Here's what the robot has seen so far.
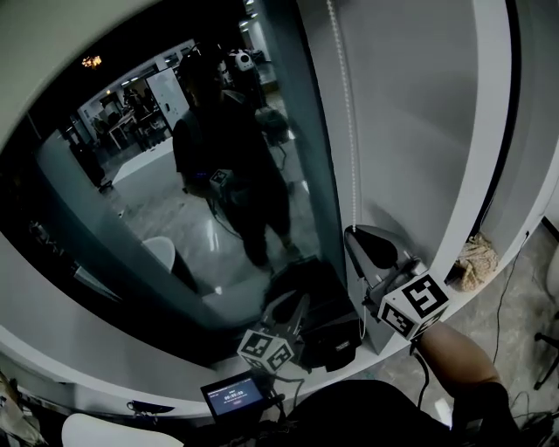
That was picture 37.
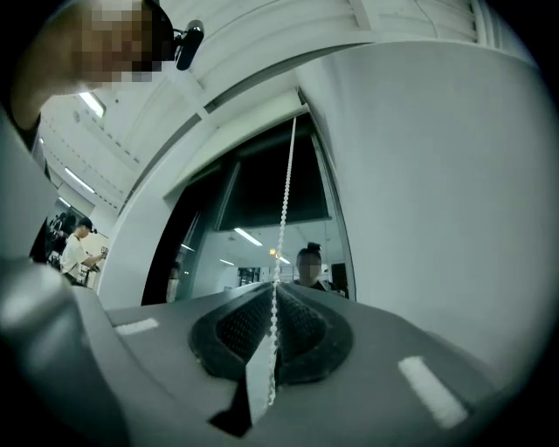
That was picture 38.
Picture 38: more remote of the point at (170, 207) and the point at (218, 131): the point at (218, 131)
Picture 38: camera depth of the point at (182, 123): 98.0 cm
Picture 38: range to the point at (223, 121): 93.8 cm
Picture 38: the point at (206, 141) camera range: 84.1 cm
